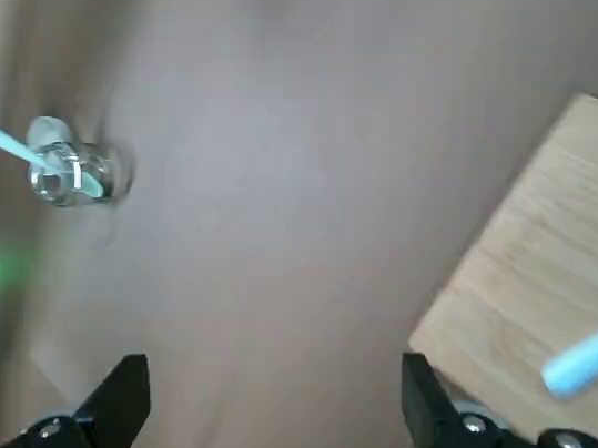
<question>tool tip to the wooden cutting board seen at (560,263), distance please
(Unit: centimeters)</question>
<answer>25.1</answer>
